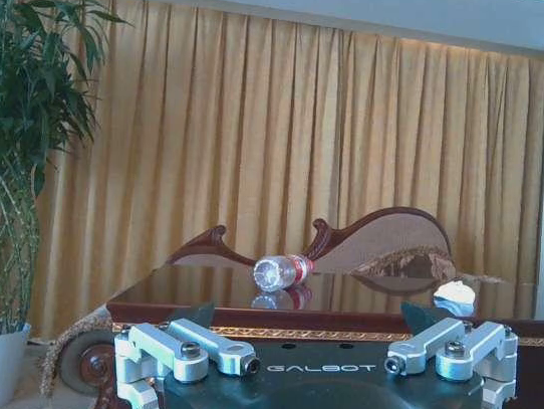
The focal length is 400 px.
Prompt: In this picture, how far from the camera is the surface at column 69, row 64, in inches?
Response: 101.1 inches

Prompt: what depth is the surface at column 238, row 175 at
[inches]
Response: 108.1 inches

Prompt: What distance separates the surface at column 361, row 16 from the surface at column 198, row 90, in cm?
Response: 117.2 centimeters

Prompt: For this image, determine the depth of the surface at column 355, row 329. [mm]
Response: 591 millimeters

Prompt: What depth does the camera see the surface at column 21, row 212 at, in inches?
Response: 75.5 inches

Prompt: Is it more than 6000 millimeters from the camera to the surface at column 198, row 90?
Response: no

